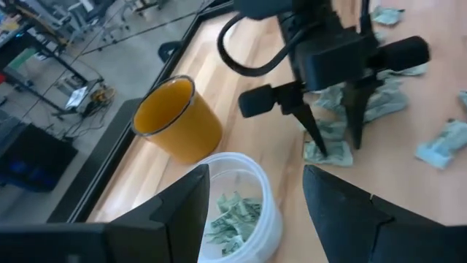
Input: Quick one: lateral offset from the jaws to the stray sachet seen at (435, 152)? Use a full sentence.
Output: Measured sideways from the fingers, the position of the stray sachet seen at (435, 152) is 18.3 centimetres right.
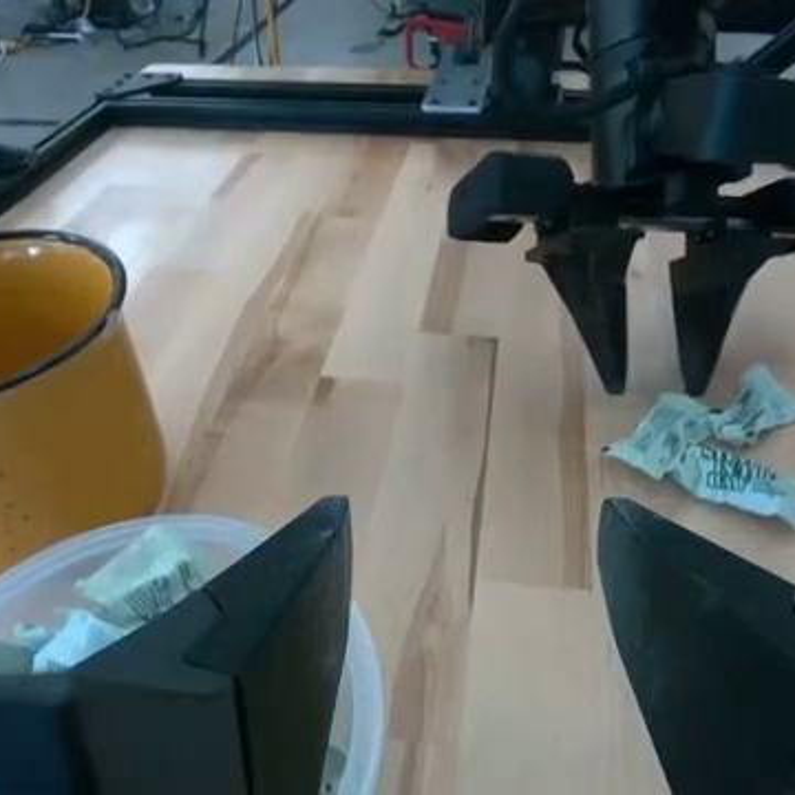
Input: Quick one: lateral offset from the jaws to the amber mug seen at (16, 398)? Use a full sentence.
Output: Measured sideways from the fingers, the position of the amber mug seen at (16, 398) is 13.1 centimetres left.
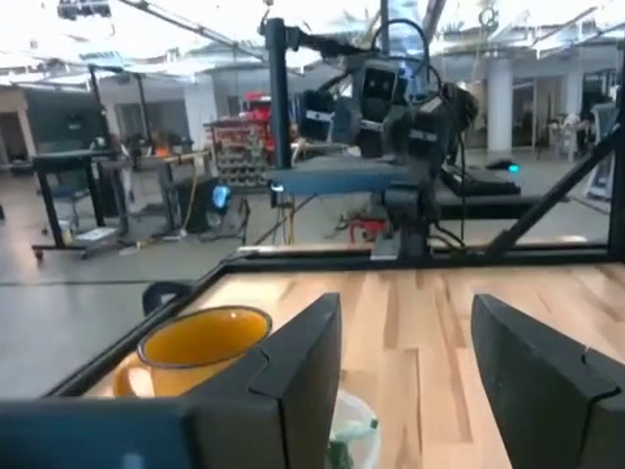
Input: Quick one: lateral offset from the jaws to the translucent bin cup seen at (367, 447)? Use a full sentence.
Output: Measured sideways from the fingers, the position of the translucent bin cup seen at (367, 447) is 1.2 centimetres left.
